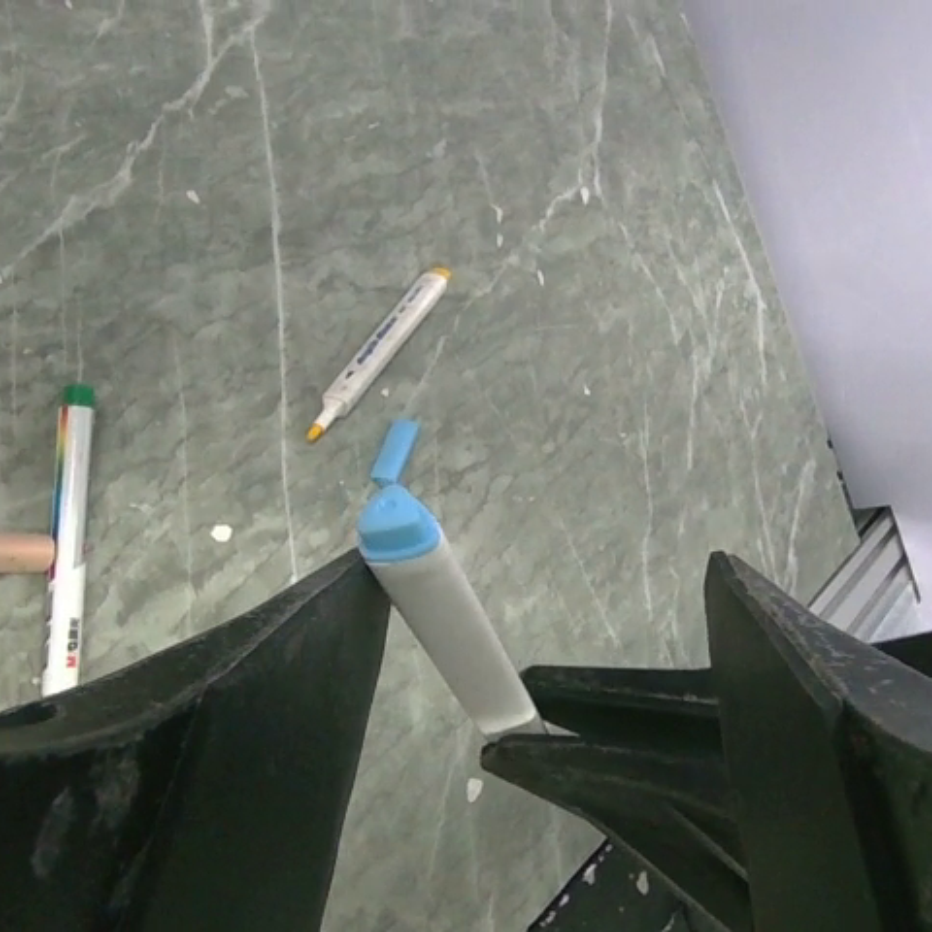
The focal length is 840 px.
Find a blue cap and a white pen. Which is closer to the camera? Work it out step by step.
Blue cap: pixel (400, 534), depth ≈ 13.0 cm
White pen: pixel (389, 338), depth ≈ 36.5 cm
Compare the depths: 13.0 < 36.5
Closer: blue cap
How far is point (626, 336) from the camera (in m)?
0.51
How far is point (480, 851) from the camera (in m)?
0.37
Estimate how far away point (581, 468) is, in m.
0.46
